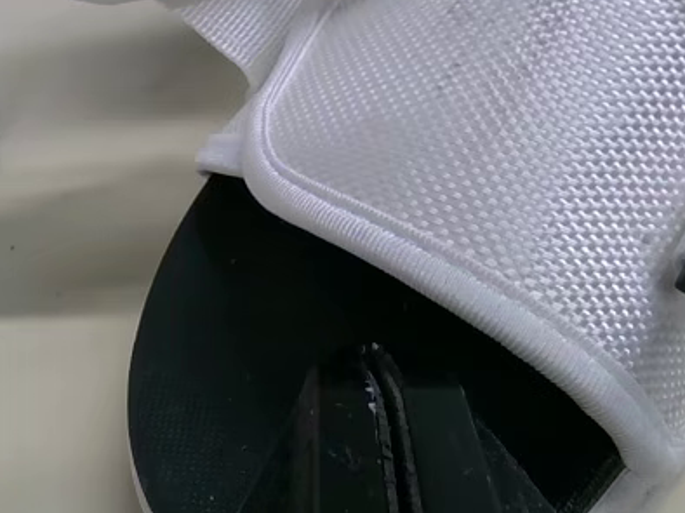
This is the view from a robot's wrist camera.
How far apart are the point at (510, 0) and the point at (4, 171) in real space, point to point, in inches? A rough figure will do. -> Approximately 6 inches.
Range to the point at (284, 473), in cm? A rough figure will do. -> I'd say 7 centimeters.
